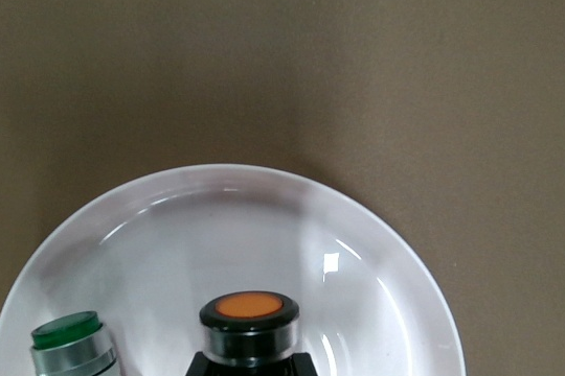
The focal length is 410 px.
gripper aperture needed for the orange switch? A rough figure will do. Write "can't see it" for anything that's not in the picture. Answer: approx. 3 cm
